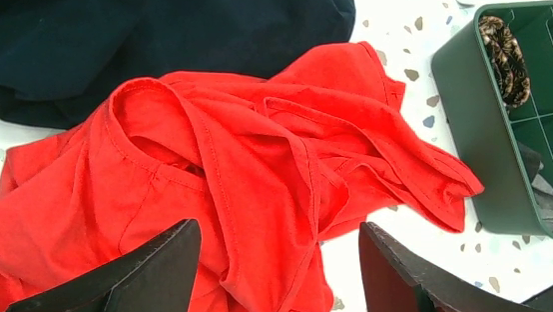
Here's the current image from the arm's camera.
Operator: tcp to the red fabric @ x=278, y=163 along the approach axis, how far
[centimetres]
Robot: roughly 10.4 cm
